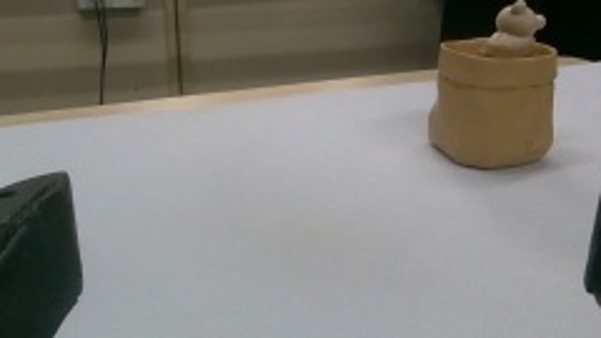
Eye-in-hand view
> How about the small tan pot near <494, 111>, does it exceed 40 mm across? Reply YES or NO.
YES.
